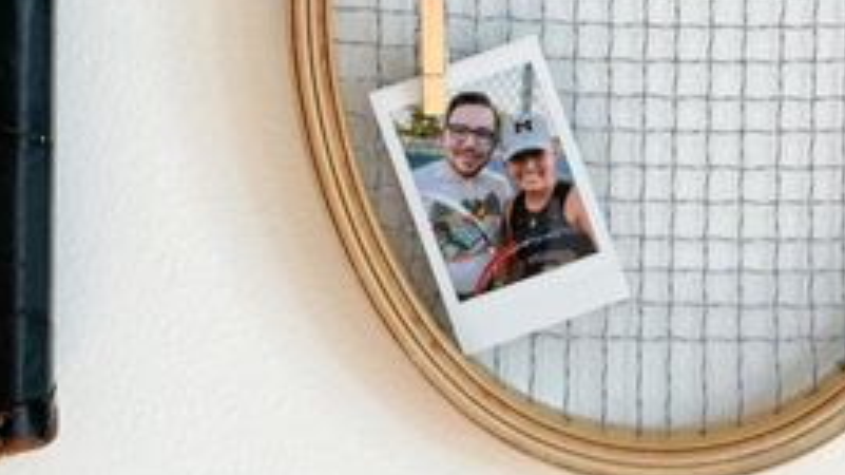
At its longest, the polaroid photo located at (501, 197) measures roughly 86 mm.
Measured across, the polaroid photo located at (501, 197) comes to 55 mm.
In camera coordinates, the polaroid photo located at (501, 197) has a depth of 967 mm.
